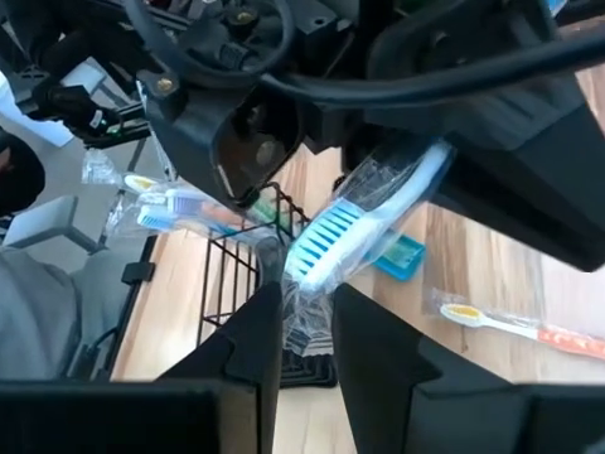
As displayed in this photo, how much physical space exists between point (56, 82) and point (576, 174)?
2.500ft

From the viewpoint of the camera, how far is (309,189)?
46.8 centimetres

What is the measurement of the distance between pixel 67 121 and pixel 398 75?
2.475ft

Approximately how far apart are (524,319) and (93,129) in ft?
2.41

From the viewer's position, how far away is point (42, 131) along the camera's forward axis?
289.4 cm

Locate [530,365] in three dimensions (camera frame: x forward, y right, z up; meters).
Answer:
(0.299, 0.159, -0.097)

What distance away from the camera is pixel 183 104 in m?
0.12

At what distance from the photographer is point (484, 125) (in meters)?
0.11

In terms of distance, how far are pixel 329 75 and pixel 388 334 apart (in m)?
0.09

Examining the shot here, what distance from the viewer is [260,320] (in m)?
0.08

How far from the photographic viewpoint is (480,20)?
114 millimetres

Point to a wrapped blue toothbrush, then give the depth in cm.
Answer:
(349, 221), 11.0 cm

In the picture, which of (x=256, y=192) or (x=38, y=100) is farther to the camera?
(x=38, y=100)

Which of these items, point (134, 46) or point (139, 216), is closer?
point (139, 216)

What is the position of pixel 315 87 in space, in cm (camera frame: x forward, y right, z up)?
(10.9, 0.3, 3.7)

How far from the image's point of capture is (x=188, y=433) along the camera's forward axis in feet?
0.11

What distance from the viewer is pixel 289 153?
16.5cm

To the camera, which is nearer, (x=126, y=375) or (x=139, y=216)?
(x=139, y=216)
